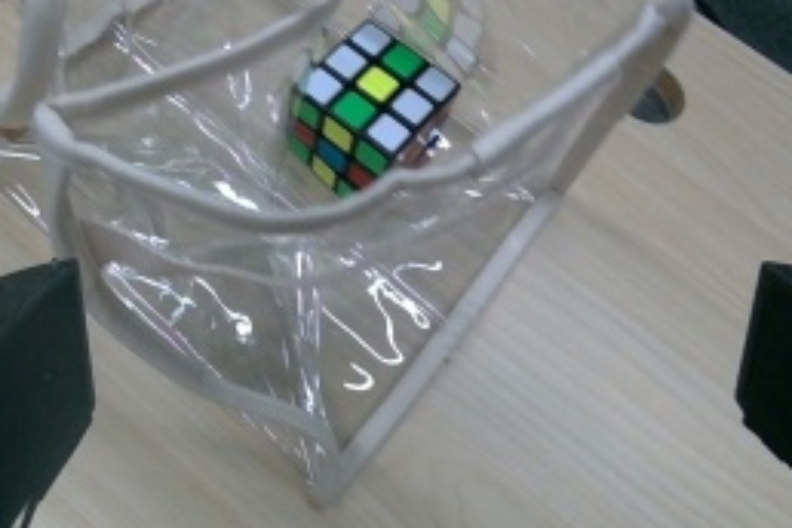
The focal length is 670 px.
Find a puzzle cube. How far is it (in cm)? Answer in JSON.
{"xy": [372, 96], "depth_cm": 29.8}
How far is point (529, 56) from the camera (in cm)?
39.6
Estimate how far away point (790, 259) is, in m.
0.365
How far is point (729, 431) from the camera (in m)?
0.318
